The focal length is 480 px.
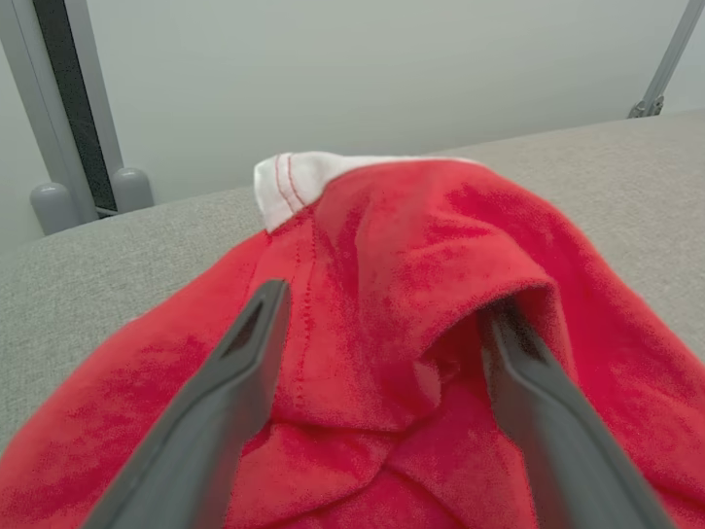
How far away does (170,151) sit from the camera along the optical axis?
569 mm

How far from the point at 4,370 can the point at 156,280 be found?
0.251ft

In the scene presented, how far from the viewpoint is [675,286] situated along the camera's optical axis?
0.27 meters

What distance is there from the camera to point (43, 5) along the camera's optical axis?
1.410 ft

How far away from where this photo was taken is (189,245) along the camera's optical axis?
285 mm

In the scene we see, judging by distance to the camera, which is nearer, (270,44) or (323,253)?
(323,253)

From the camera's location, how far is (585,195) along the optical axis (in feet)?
1.12

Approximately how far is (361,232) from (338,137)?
22.70 inches

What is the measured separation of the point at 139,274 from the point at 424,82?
0.54m

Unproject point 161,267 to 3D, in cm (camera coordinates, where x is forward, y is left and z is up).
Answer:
(26.8, 10.4, -0.2)

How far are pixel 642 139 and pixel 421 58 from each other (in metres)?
0.32

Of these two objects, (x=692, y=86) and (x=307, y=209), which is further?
(x=692, y=86)

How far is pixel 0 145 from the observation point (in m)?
0.48

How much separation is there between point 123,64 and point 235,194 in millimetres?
251

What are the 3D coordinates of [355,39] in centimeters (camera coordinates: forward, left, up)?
(58.8, -0.3, 27.8)

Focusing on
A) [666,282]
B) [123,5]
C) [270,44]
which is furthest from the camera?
[270,44]

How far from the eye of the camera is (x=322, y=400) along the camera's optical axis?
11.2 cm

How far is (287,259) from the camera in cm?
13.7

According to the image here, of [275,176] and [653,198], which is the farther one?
[653,198]

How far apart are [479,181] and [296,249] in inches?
2.16

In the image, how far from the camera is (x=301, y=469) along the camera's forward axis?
0.11m

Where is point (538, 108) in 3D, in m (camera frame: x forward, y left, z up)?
(0.843, -0.336, 0.284)

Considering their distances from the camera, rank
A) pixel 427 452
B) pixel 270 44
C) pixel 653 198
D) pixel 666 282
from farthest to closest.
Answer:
pixel 270 44, pixel 653 198, pixel 666 282, pixel 427 452
